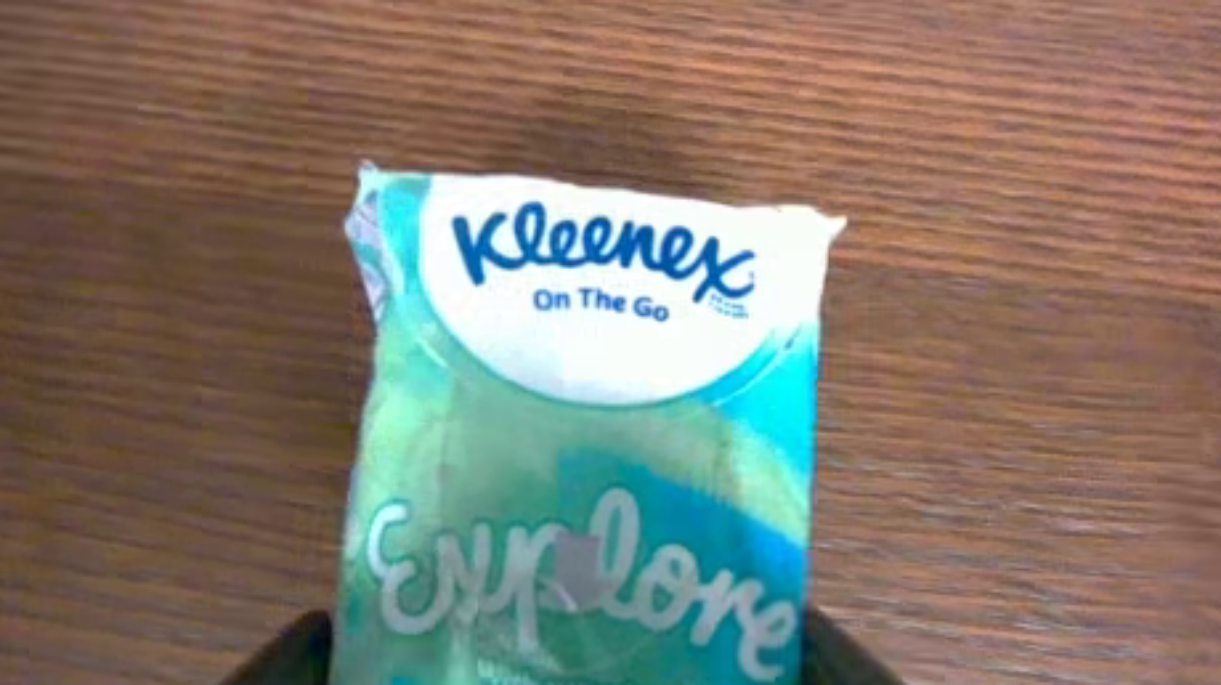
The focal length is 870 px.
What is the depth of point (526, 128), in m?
0.126
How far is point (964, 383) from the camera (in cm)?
12.0
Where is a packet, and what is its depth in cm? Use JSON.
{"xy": [566, 681], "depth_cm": 7.9}
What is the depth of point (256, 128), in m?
0.126
